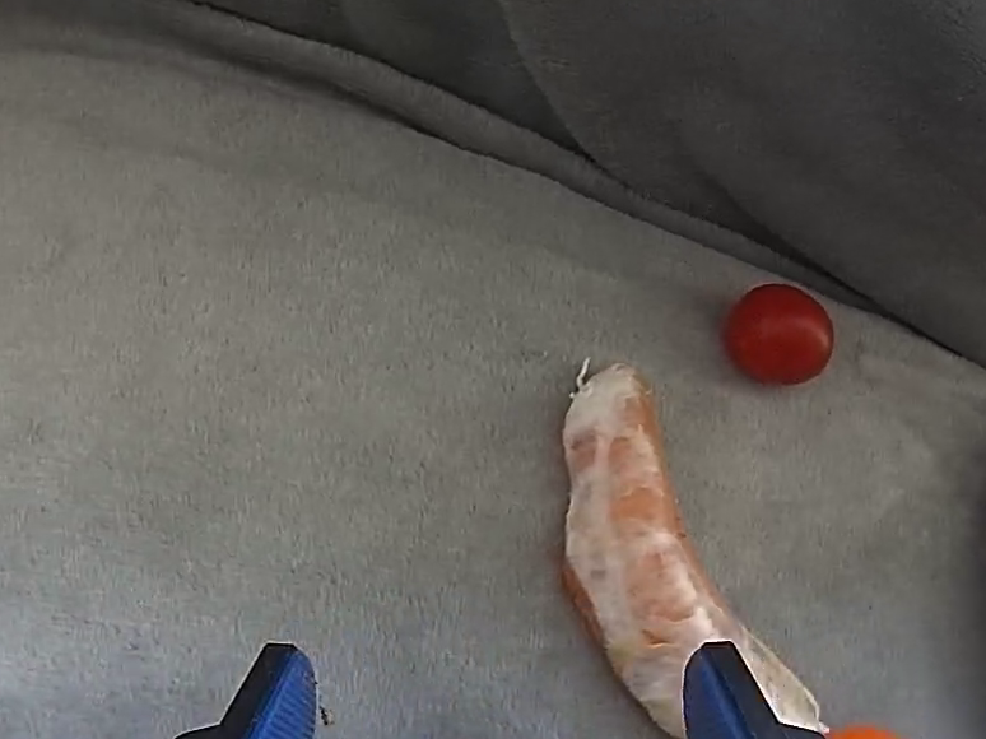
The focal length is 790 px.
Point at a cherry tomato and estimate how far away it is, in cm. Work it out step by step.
Pixel: (776, 330)
Opposite edges: (778, 284), (778, 384)
Size in the image = 384 - 284 = 100 px
Physical size: about 2.9 cm
Distance = focal length * physical size / size in the image = 790 * 2.9 / 100 = 22.9 cm
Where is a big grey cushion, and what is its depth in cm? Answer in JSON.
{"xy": [55, 353], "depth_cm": 15.4}
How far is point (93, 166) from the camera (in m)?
0.17
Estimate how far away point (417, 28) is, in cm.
19.0
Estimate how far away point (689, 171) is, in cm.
22.4
